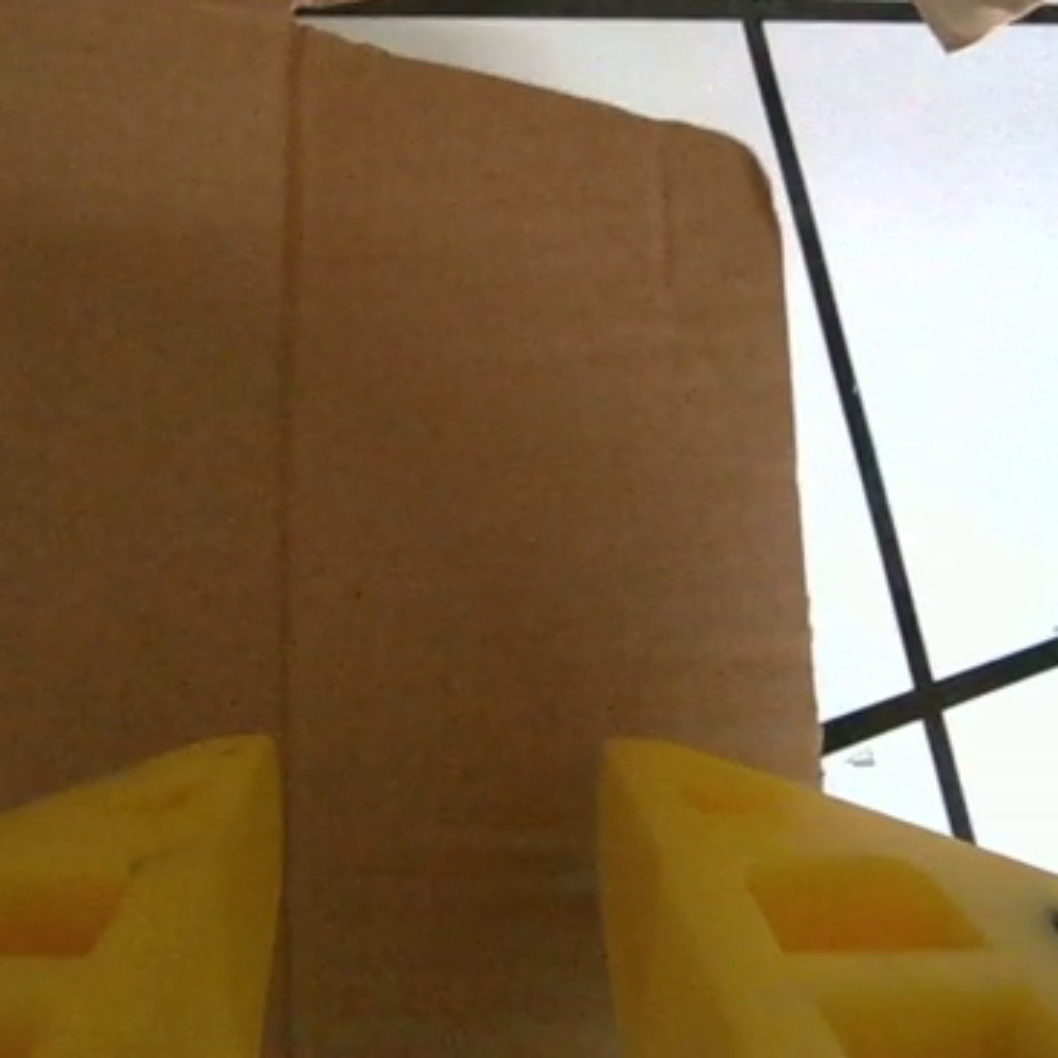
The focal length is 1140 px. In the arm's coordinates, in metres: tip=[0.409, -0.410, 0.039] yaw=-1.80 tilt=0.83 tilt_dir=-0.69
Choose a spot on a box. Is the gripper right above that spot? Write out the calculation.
Box: at (56, 364)
Spot straight below the gripper: (394, 785)
Error right in the picture ≈ -0.030 m
Error up in the picture ≈ 0.037 m
Picture right, in the arm's axes = (cos(yaw), sin(yaw)) = (cos(-1.80), sin(-1.80)) = (-0.227, -0.974)
Picture up, in the arm's axes = (-sin(yaw), cos(yaw)) = (0.974, -0.227)
Move = error right · picture right + error up · picture up = -0.030 · (-0.227, -0.974) + 0.037 · (0.974, -0.227) = (0.043, 0.021) m
Target = tip + move = (0.409, -0.410) + (0.043, 0.021) = (0.452, -0.389) m
Distance to move = √(0.043² + 0.021²) = 0.048 m
Lined up (within 0.02 m)? 0.048 ≥ 0.02, so no
